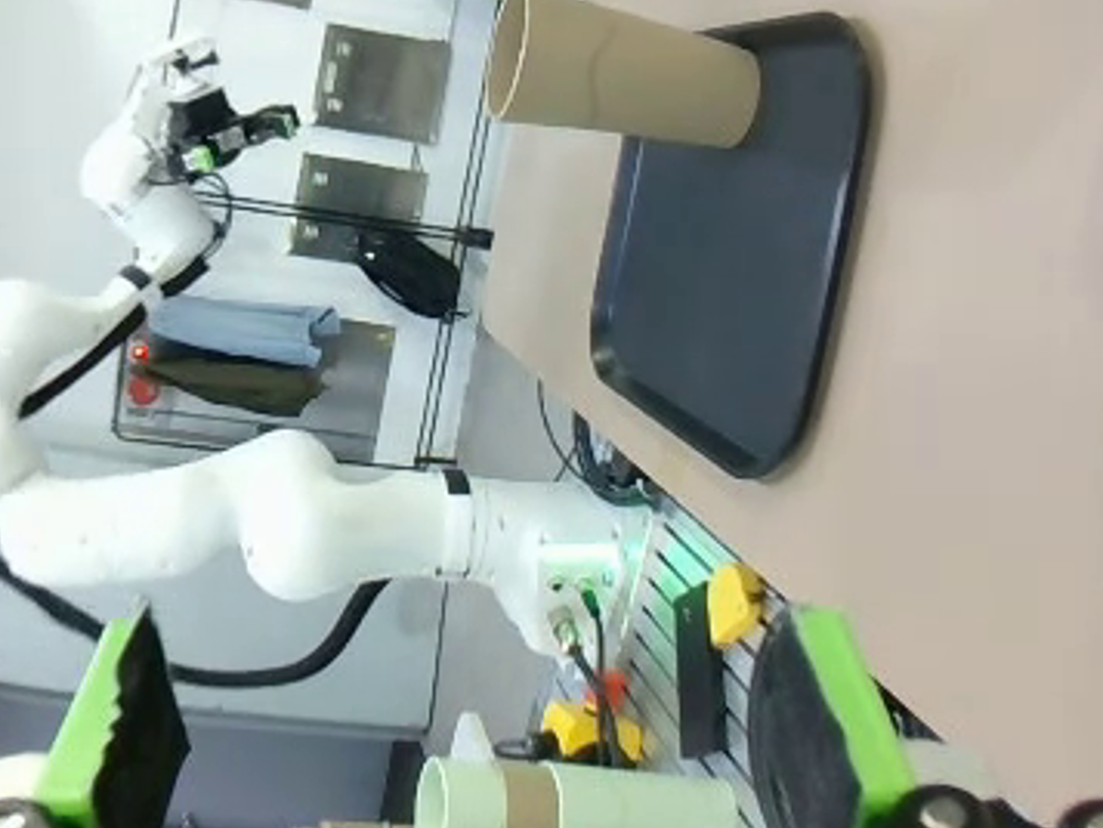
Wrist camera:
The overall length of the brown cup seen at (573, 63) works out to 167 mm.
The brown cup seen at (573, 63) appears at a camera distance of 630 mm.
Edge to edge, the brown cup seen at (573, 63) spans 69 mm.
